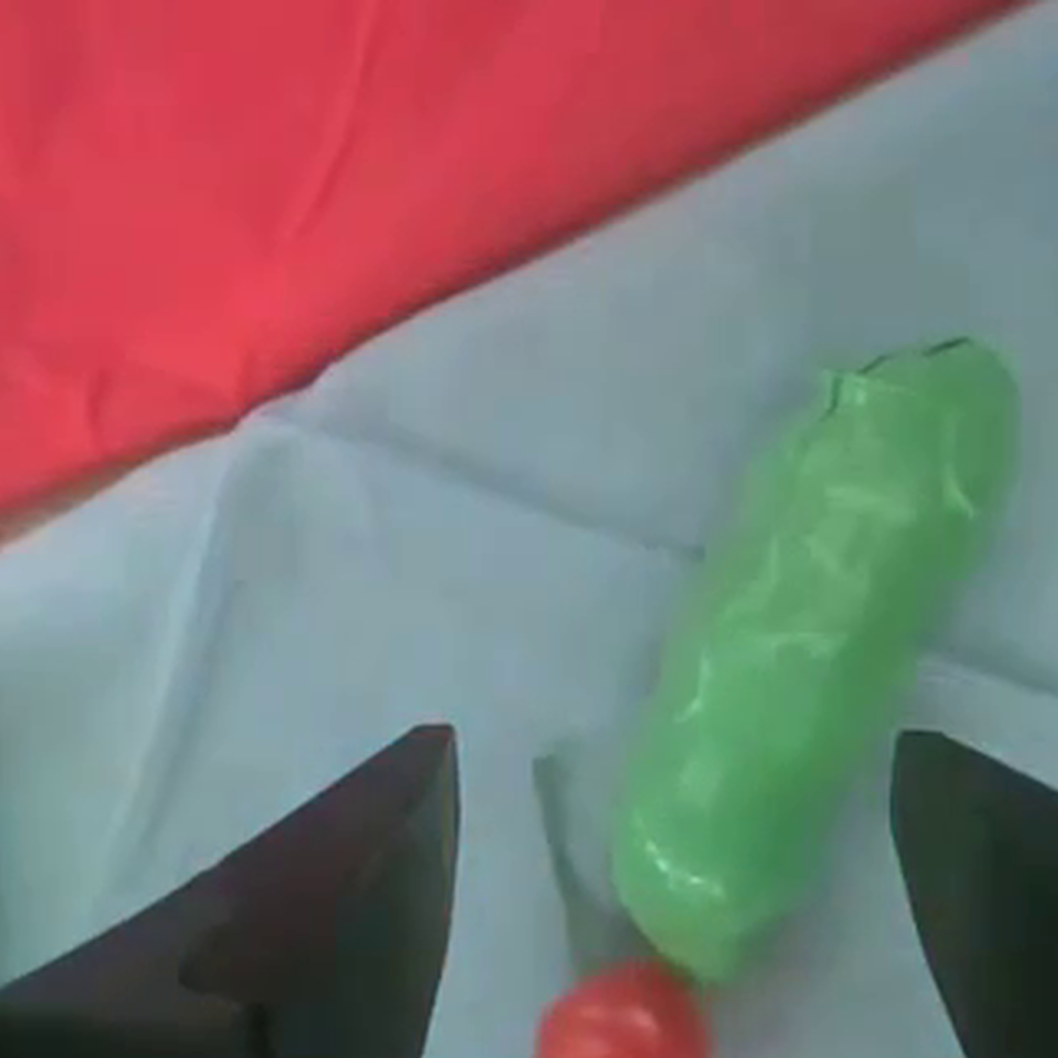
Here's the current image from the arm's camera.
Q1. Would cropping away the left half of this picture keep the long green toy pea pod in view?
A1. yes

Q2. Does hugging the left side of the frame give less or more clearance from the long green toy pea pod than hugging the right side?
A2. more

